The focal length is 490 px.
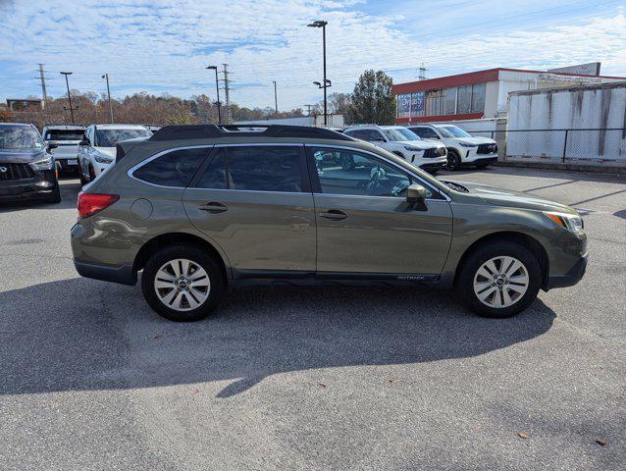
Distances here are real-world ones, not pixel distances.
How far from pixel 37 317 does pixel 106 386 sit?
1738 mm

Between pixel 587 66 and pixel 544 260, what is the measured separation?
177 ft

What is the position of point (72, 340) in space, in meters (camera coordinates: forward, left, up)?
(4.18, 2.07, -0.90)

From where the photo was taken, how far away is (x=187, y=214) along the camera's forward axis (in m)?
4.35

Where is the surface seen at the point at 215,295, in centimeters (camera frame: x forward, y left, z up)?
(448, 90, -56)

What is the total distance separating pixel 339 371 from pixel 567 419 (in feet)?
4.97

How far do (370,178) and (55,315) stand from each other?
3313mm

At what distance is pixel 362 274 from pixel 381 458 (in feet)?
6.55

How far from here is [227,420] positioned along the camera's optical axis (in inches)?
120

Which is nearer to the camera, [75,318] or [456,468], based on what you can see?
[456,468]

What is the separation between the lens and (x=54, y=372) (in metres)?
3.62

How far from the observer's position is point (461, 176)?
1741 centimetres

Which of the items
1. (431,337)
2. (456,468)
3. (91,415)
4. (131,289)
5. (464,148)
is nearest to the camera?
(456,468)

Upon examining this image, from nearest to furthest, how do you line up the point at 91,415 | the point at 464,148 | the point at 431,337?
the point at 91,415 < the point at 431,337 < the point at 464,148

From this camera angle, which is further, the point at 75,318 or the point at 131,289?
the point at 131,289

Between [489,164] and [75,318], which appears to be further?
[489,164]

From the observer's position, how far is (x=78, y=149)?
14.4 metres

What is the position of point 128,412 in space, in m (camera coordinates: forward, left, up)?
(3.12, 1.19, -1.14)

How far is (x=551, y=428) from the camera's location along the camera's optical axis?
295 centimetres

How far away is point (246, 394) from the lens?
3.33 m

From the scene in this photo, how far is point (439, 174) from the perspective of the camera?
18.5 metres

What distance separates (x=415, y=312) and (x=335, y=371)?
142 cm

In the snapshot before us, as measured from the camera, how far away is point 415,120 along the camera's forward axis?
1887 inches
